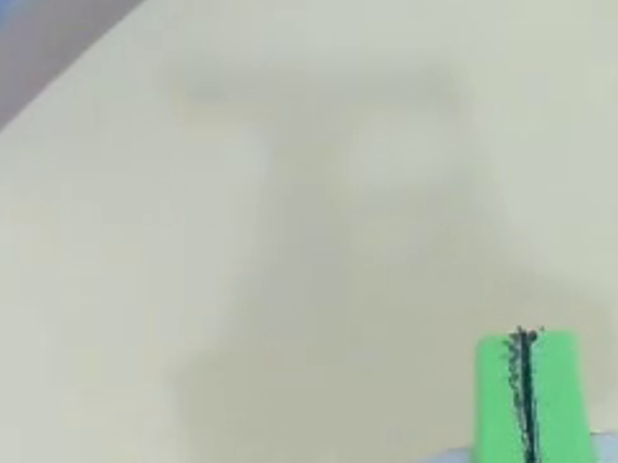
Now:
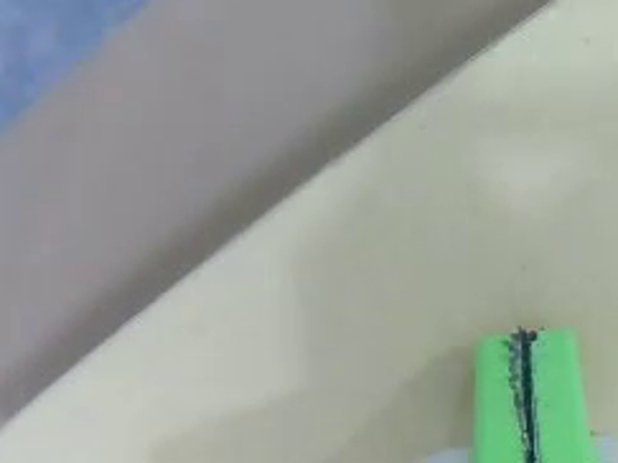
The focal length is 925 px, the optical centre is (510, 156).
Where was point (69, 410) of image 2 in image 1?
[36, 123]
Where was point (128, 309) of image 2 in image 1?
hidden
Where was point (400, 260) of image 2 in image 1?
[233, 8]
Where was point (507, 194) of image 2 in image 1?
out of view
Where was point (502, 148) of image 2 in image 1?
out of view
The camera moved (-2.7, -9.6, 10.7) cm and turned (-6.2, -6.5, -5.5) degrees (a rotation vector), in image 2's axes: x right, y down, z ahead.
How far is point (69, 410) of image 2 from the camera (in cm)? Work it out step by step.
Match in image 1: (36, 123)
Lens distortion: too large to triangulate
Depth: about 15.3 cm
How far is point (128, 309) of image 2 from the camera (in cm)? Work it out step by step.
Match in image 1: hidden, so can't triangulate
Depth: about 27.1 cm
